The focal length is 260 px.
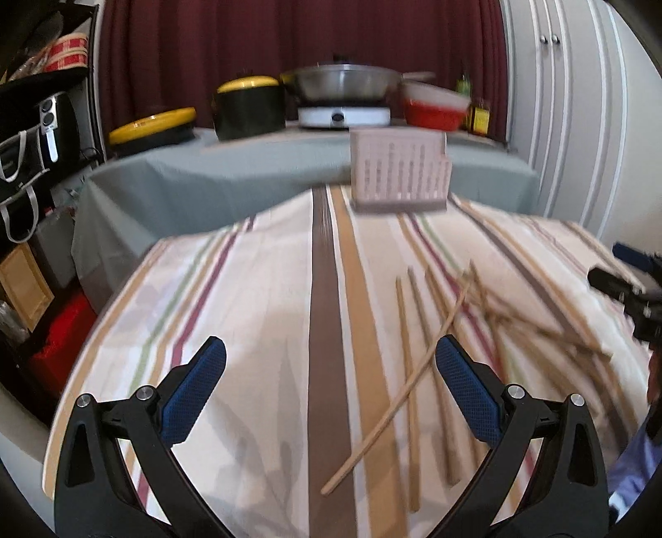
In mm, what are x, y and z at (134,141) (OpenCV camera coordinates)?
(-529, -338, 471)

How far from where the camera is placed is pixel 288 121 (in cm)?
73.9

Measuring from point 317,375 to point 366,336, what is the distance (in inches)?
2.40

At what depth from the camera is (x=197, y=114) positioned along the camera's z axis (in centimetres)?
81.1

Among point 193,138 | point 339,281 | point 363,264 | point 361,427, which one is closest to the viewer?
point 361,427

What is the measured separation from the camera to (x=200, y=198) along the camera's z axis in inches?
20.57

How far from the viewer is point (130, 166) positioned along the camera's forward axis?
0.465m

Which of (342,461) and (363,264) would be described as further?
(363,264)

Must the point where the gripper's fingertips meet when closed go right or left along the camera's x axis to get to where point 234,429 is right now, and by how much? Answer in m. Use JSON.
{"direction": "left", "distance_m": 0.073}

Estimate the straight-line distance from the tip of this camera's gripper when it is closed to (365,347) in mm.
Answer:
103

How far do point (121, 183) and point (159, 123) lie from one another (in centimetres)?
19.0

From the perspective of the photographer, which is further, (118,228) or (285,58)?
(285,58)

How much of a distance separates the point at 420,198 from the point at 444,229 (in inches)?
2.90

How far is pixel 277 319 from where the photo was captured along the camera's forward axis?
0.251m

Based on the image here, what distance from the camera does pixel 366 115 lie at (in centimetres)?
53.2

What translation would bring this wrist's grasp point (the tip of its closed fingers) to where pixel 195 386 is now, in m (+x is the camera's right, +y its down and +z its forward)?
(-0.050, 0.010, -0.053)

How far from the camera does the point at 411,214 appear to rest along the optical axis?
0.435 meters

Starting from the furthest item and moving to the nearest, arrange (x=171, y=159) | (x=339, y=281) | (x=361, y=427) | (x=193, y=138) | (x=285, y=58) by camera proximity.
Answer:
(x=285, y=58) → (x=193, y=138) → (x=171, y=159) → (x=339, y=281) → (x=361, y=427)

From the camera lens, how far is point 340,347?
22.2 cm

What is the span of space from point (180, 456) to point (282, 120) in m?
0.753

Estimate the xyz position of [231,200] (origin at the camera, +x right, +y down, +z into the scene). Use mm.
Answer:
(-225, -150, 531)

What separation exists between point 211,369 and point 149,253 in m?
0.388

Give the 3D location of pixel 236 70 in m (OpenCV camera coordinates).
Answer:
(-0.384, -0.802, 0.753)

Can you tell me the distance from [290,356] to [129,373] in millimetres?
175

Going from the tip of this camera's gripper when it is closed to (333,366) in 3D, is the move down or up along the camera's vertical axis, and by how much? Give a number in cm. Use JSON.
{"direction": "down", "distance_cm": 5.0}

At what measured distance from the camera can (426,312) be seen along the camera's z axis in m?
0.251

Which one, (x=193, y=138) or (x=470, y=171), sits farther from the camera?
(x=193, y=138)
